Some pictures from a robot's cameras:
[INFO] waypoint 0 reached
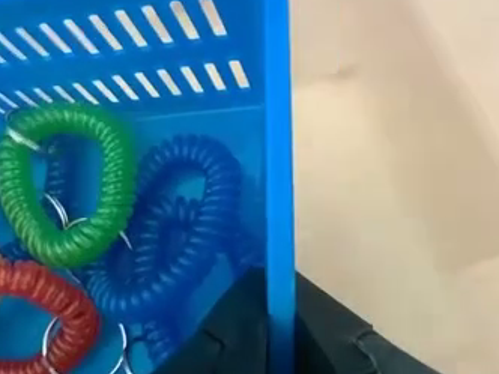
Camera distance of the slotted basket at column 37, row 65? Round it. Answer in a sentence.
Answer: The z-distance from the camera to the slotted basket at column 37, row 65 is 15 cm.
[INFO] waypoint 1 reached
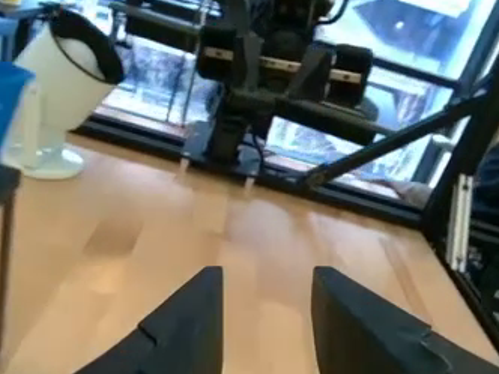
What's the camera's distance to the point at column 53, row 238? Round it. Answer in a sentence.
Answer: Judging by eye, the point at column 53, row 238 is 49 cm from the camera.
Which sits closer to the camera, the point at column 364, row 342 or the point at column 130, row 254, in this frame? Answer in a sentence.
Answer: Between the point at column 364, row 342 and the point at column 130, row 254, the one closer to the camera is the point at column 364, row 342.
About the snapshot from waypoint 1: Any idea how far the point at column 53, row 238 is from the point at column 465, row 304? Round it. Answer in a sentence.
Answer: In the real scene, the point at column 53, row 238 and the point at column 465, row 304 are separated by 51 cm, point to point.
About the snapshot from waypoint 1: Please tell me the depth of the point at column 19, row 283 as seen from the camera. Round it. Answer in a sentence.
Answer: The point at column 19, row 283 appears at a camera distance of 41 cm.
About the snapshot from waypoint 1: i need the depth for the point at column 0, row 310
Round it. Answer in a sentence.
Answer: Along the camera's viewing axis, the point at column 0, row 310 is 31 cm out.
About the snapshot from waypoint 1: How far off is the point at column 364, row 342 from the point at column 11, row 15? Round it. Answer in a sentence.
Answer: The vector from the point at column 11, row 15 to the point at column 364, row 342 has a length of 216 cm.
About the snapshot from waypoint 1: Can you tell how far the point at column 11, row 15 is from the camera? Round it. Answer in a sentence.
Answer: From the lens, the point at column 11, row 15 is about 188 cm away.
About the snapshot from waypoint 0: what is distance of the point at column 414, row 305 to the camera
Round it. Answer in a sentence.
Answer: The distance from the camera to the point at column 414, row 305 is 23 cm.
